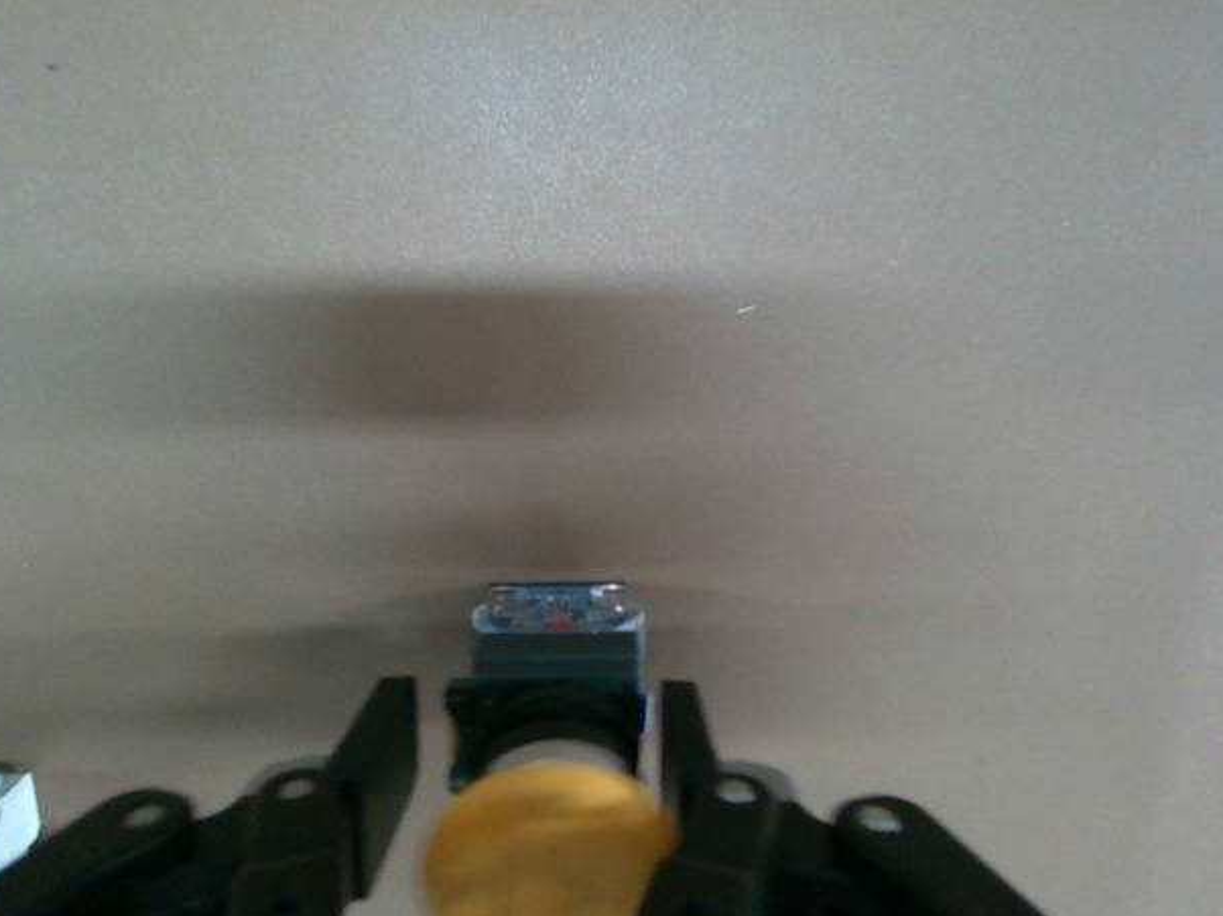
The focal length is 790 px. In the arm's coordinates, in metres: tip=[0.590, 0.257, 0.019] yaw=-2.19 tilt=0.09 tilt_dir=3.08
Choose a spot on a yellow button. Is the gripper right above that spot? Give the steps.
Yellow button: pixel (545, 843)
Going straight down, the gripper lands at: (542, 670)
Offset right in the image ≈ 0.001 m
Offset up in the image ≈ 0.013 m, after correcting for the viewing angle (in raw pixels, the point is below the landing spot)
Image right, in the arm's axes = (cos(yaw), sin(yaw)) = (cos(-2.19), sin(-2.19)) = (-0.580, -0.814)
Image up, in the arm's axes = (-sin(yaw), cos(yaw)) = (0.814, -0.580)
Move = offset right × image right + offset up × image up = 0.001 × (-0.580, -0.814) + 0.013 × (0.814, -0.580) = (0.010, -0.008) m
Target = tip + move = (0.590, 0.257) + (0.010, -0.008) = (0.600, 0.249) m
Distance to move = √(0.010² + (-0.008)²) = 0.013 m
Lined up (within 0.02 m)? 0.013 < 0.02, so yes
